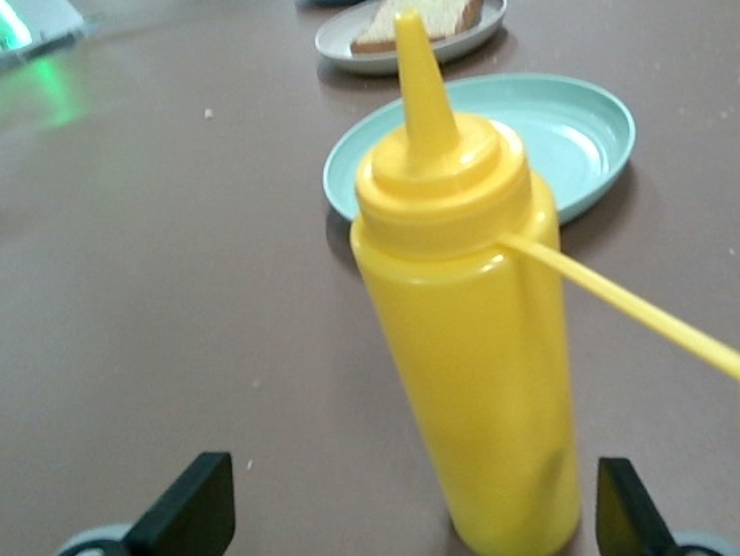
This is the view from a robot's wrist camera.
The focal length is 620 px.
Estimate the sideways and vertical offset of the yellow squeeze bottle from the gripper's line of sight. 1.2 cm right / 4.9 cm up
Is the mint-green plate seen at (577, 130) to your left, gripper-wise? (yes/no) no
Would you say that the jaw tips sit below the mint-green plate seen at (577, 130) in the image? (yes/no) yes
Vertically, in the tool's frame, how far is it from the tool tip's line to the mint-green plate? 10.6 cm up
